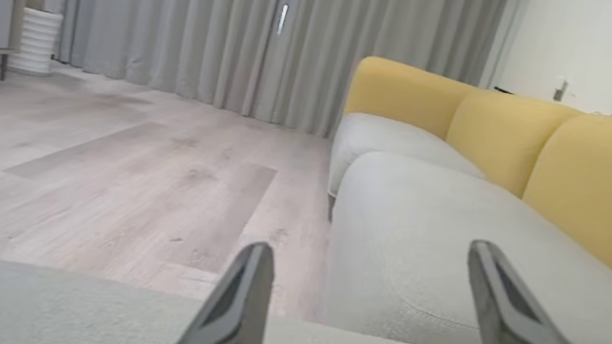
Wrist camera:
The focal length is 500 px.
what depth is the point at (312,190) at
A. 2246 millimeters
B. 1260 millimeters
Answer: A. 2246 millimeters
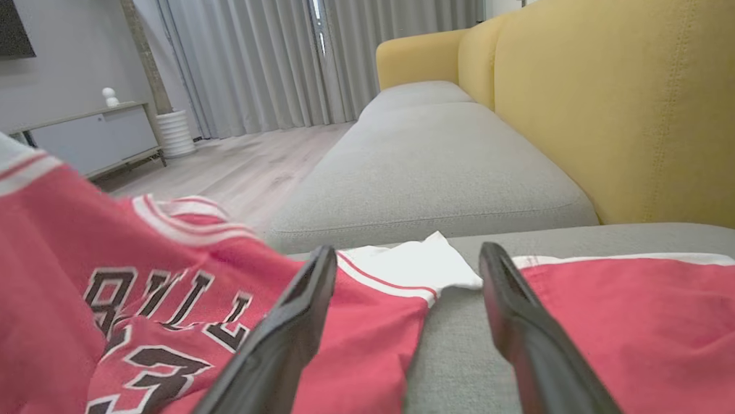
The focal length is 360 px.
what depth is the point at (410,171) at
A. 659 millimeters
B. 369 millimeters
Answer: A. 659 millimeters
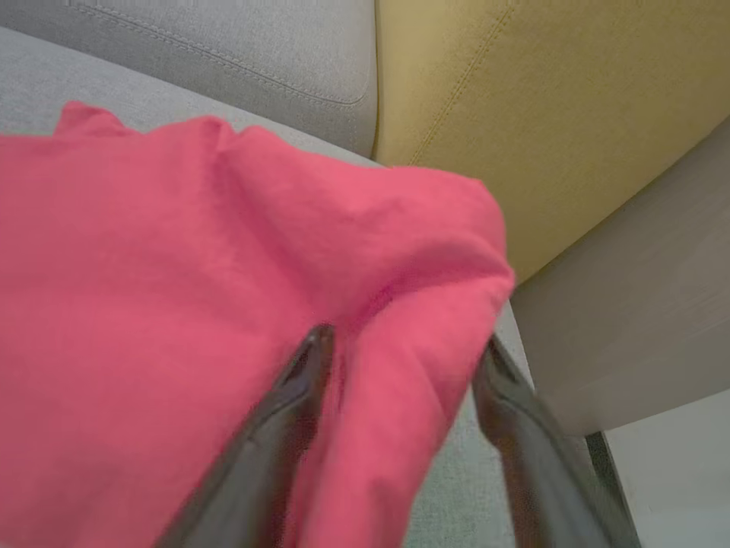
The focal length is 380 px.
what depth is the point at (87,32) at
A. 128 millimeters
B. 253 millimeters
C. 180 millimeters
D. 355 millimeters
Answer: D. 355 millimeters
